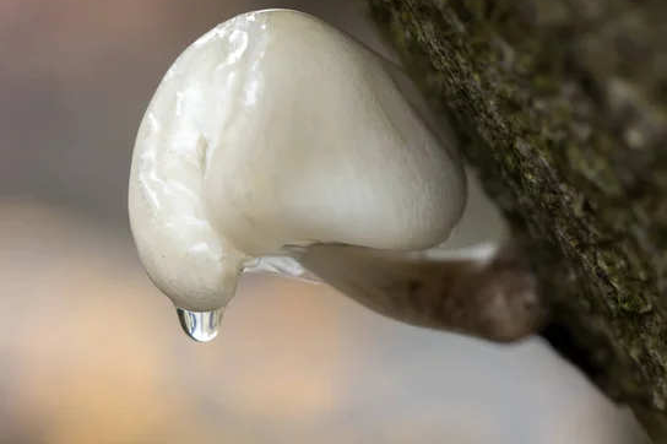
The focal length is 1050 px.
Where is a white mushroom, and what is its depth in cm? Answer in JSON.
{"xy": [305, 183], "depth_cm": 6.8}
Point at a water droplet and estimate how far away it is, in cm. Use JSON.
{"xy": [200, 324], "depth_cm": 7.9}
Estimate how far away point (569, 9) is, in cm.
4.4
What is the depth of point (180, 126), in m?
0.068
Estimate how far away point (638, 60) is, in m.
0.043
